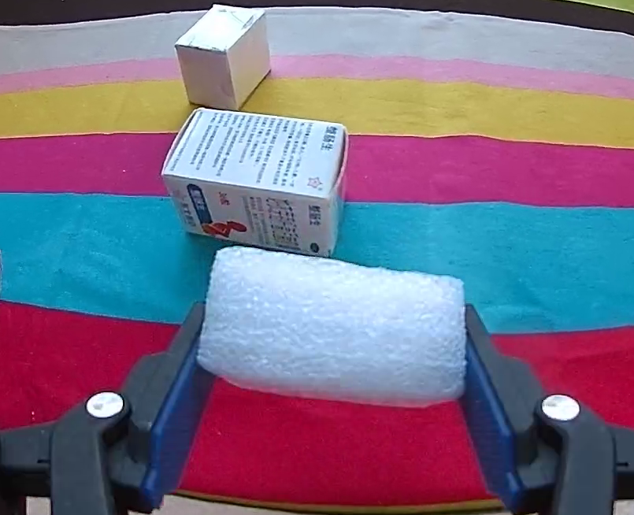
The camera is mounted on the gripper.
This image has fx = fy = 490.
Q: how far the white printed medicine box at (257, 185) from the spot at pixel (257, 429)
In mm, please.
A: 86 mm
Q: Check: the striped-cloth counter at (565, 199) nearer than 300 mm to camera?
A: yes
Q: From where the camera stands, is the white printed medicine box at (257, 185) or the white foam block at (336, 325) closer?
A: the white foam block
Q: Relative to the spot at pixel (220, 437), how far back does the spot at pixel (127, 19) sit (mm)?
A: 140 mm
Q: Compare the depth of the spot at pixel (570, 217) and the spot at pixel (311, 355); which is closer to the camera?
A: the spot at pixel (311, 355)
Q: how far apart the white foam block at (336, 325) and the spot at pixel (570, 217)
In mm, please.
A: 157 mm
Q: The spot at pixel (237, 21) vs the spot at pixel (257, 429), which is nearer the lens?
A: the spot at pixel (257, 429)
